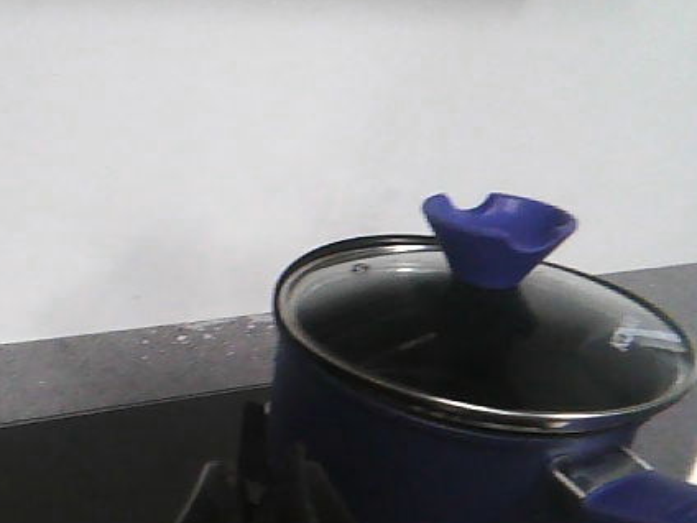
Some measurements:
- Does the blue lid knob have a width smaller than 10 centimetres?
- Yes.
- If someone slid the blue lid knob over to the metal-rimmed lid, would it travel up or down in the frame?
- Down.
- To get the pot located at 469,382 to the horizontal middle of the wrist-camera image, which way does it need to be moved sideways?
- Left.
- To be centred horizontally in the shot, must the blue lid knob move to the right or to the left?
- Left.
